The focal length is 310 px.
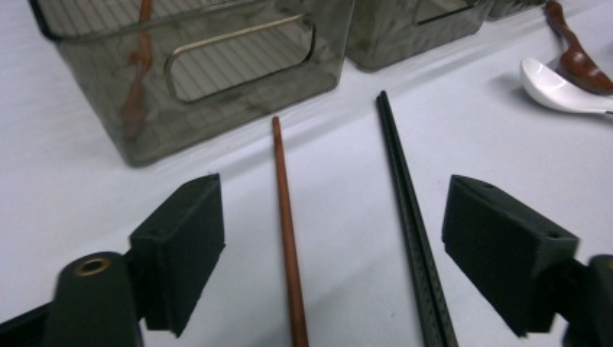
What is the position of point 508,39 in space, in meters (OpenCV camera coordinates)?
(0.192, -0.128, 0.297)

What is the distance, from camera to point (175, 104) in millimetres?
156

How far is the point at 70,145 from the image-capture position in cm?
18.0

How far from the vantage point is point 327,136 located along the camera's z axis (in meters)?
0.202

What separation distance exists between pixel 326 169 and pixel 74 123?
0.510 ft

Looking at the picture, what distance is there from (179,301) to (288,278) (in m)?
0.081

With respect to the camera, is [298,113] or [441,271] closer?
[441,271]

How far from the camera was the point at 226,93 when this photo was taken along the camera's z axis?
17.0 centimetres

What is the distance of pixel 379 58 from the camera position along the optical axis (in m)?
0.238

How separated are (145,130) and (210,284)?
0.082 meters

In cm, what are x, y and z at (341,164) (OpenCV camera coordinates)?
(2.1, -0.6, 19.0)

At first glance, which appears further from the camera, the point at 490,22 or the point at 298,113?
the point at 490,22

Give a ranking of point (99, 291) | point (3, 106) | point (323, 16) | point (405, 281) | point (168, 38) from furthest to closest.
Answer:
point (3, 106) > point (323, 16) > point (405, 281) > point (168, 38) > point (99, 291)

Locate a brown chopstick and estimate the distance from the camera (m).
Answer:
[286, 230], 0.159 m

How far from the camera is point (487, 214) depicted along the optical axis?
0.078m

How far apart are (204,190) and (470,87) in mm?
236

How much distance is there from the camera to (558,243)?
63mm

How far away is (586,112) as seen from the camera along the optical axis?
0.740ft

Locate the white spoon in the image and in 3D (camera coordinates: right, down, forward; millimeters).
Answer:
(560, 87), at (191, -65, 234)
